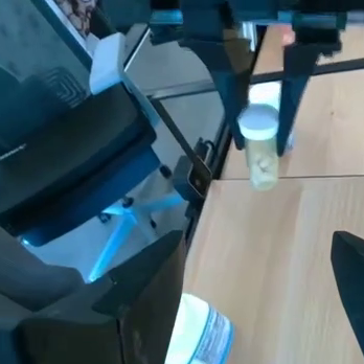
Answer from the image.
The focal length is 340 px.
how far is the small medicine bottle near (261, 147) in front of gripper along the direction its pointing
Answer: Something like 12.2 centimetres.
